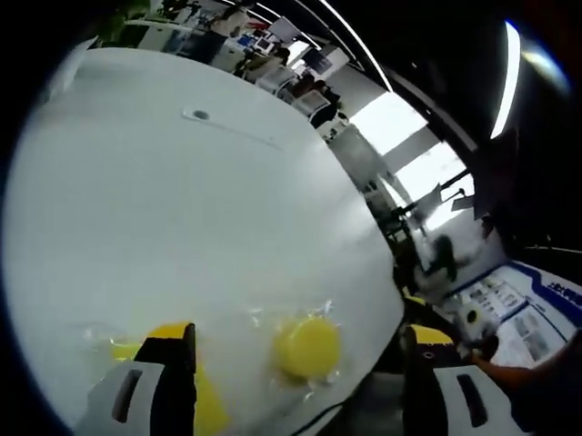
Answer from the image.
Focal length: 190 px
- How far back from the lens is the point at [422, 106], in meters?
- 3.133 m
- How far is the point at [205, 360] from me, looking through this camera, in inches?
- 5.4 in
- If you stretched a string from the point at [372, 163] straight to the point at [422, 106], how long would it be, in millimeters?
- 3861 mm
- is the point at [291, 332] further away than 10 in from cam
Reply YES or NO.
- NO
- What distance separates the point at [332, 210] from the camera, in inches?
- 19.9 in
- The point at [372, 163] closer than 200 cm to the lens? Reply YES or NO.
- YES
